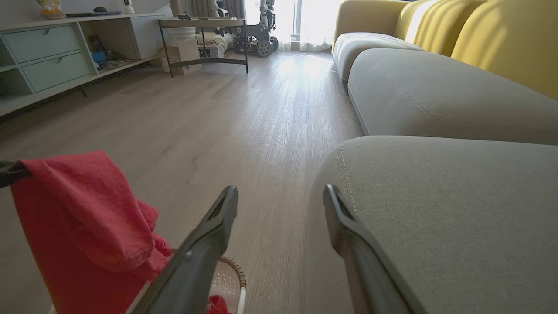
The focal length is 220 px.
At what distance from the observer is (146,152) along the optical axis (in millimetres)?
1028

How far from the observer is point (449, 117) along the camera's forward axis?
1.778 ft

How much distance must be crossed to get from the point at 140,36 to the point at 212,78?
2.220 ft

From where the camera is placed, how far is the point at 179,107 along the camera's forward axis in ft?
4.914

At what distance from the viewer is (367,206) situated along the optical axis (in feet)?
0.880

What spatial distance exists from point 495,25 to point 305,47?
9.342 ft

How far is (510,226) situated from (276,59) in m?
3.029

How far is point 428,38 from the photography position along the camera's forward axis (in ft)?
5.226

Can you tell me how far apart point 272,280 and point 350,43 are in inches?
70.89

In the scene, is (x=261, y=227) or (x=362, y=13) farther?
(x=362, y=13)

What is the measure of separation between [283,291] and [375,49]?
1.454 metres

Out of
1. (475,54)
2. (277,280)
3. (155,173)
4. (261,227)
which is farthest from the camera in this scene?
(475,54)

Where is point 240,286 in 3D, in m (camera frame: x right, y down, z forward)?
(-0.069, 0.241, 0.403)

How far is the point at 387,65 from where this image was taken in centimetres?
98.3

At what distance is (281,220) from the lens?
2.293ft

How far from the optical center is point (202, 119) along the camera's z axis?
132.9cm

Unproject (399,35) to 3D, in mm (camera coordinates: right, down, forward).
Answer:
(1239, -1239, 2175)

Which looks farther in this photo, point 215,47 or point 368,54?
point 215,47

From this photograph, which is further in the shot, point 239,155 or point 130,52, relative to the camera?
point 130,52

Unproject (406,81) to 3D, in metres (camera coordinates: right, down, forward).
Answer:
(0.463, -0.272, 0.770)

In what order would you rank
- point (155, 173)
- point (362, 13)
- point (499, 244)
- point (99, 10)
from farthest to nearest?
point (362, 13) → point (99, 10) → point (155, 173) → point (499, 244)

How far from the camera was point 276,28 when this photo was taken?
350.0cm

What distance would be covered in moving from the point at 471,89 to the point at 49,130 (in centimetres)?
200.6
